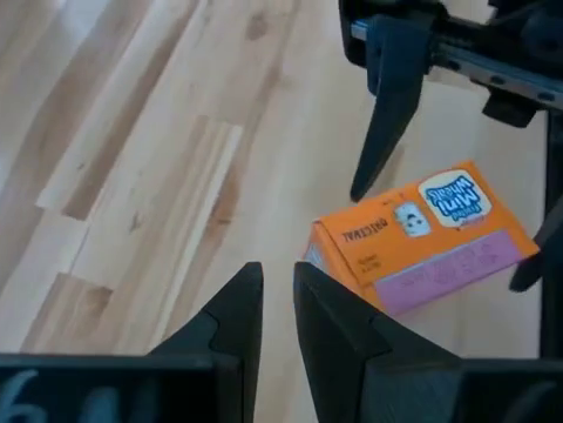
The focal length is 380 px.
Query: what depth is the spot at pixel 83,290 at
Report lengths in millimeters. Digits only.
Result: 253
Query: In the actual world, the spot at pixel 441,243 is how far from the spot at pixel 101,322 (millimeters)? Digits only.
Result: 215
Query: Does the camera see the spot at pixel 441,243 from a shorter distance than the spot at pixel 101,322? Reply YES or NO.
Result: YES.
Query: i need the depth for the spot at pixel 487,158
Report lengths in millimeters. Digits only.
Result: 314
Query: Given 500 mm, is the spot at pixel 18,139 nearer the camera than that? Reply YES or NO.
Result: YES.
